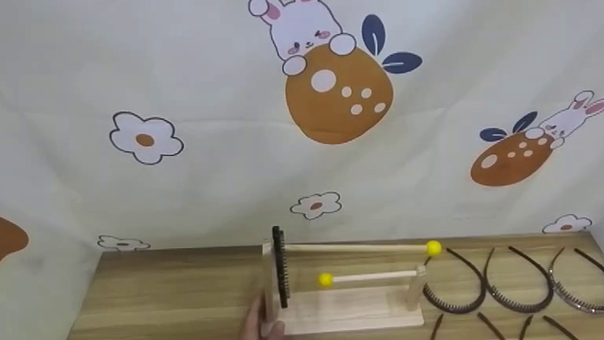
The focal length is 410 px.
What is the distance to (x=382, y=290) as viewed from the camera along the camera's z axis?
2.376 ft

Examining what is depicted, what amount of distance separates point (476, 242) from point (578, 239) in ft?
0.715

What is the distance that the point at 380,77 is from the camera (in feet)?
1.536

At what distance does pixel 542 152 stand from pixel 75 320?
0.823m

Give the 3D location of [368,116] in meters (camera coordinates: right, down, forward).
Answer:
(0.082, -0.065, 0.504)

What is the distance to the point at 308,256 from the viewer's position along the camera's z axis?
81.1 cm

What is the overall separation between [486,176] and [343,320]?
34.1 centimetres

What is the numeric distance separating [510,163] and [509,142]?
52 millimetres

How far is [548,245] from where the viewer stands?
31.04 inches

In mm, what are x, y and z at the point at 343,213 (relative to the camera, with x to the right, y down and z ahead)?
(75, 77, 726)

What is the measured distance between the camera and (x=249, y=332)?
623 mm

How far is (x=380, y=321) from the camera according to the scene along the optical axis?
2.216 feet

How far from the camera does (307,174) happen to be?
617 mm

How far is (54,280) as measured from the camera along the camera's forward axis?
27.15 inches

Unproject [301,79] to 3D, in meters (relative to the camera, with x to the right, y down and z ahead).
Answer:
(0.000, -0.106, 0.498)

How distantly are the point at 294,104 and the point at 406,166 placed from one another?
22.8 centimetres

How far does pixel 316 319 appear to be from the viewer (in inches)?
26.96
